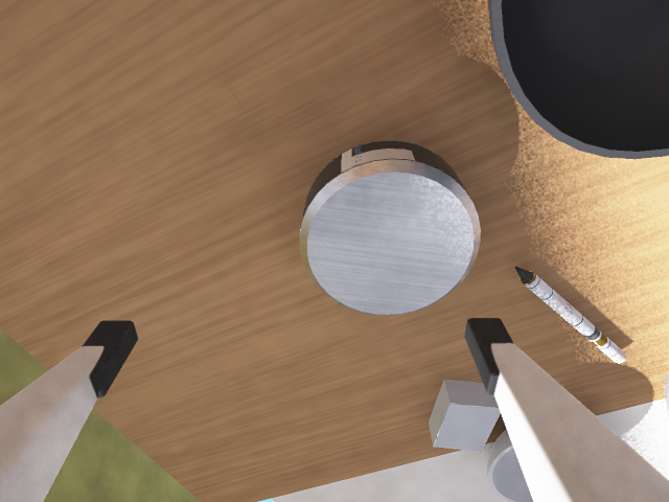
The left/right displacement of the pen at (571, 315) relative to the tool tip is fifteen centimetres to the right.
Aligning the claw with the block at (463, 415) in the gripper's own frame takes nine centimetres to the right and fifteen centimetres down.
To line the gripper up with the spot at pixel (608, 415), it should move twenty-one centimetres to the right and seventeen centimetres down.
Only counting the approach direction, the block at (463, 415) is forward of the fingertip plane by nine centimetres.
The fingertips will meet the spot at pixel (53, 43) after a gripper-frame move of eleven centimetres to the left, seven centimetres up and eleven centimetres forward.
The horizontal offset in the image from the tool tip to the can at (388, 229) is three centimetres to the right.
